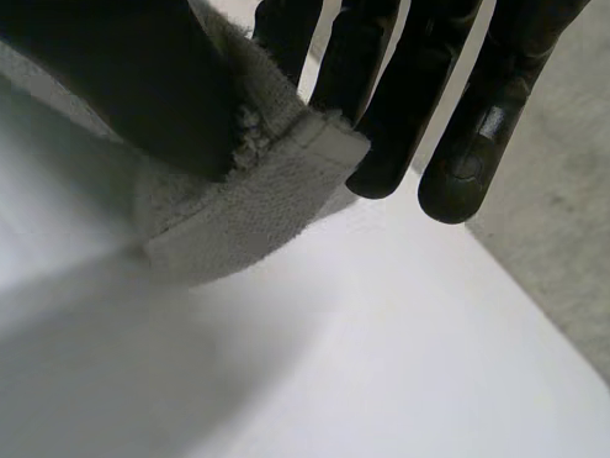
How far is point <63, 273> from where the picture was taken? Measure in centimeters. 20.7 cm from the camera.
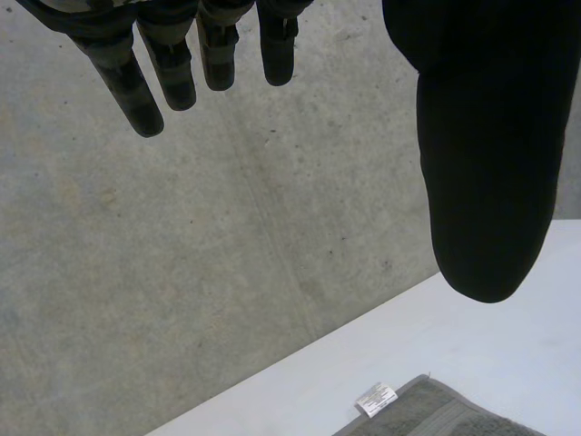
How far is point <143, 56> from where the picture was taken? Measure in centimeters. 63.5 cm from the camera.
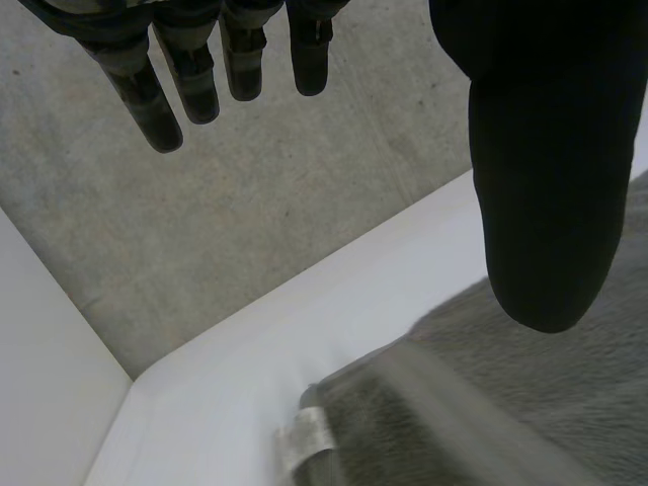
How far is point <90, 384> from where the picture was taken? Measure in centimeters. 52.5 cm from the camera.
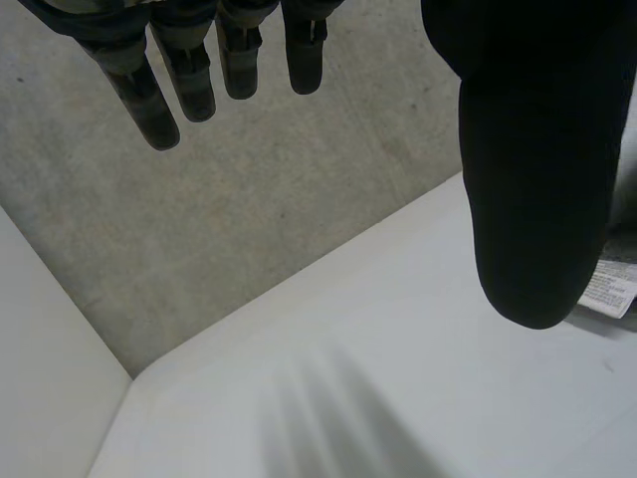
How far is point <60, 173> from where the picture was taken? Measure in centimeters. 59.2 cm from the camera.
